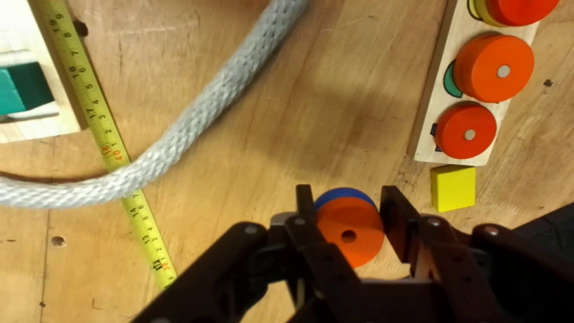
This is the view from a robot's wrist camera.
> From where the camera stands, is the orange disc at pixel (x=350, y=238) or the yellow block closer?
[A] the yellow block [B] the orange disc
B
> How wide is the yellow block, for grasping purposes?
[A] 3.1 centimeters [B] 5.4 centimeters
A
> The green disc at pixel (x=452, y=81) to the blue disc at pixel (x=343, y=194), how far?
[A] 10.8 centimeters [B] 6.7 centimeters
A
